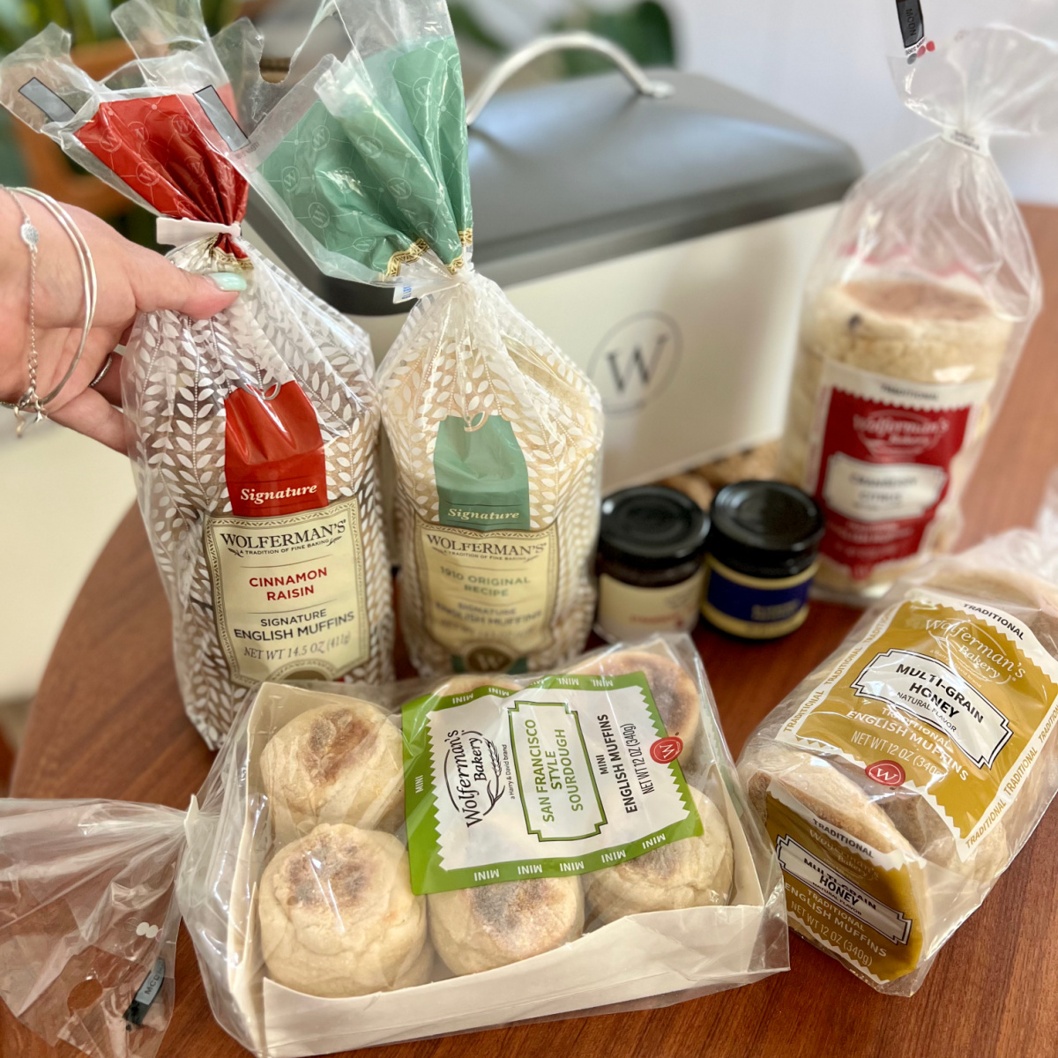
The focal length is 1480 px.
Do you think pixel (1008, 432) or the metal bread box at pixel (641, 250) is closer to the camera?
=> the metal bread box at pixel (641, 250)
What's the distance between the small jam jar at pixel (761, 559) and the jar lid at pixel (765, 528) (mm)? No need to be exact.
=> 17 millimetres
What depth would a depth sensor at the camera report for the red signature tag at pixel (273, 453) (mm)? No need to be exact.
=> 586 millimetres
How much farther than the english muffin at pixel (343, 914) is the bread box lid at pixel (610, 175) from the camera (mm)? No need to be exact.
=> 155 millimetres
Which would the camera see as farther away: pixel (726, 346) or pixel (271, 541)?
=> pixel (726, 346)
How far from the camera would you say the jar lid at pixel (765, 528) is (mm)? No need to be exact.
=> 687 millimetres
